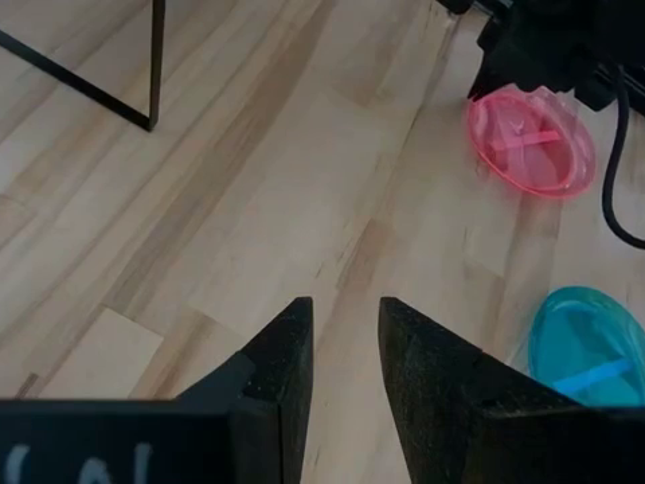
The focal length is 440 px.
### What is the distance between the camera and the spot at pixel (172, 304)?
28.7 cm

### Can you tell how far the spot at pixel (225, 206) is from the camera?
32.6 cm

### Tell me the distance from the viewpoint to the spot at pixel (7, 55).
30.8 cm

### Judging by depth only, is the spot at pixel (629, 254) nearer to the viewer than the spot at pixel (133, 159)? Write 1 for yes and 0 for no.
0

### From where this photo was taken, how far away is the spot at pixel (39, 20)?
32.8 cm

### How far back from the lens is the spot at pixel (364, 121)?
40.9 cm

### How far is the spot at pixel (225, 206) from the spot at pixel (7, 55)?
19.0 cm

